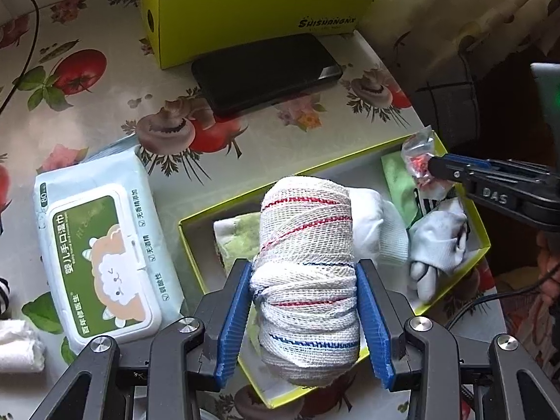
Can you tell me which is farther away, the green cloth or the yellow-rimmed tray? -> yellow-rimmed tray
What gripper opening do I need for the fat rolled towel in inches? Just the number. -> 1.5
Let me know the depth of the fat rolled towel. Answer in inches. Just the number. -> 3.9
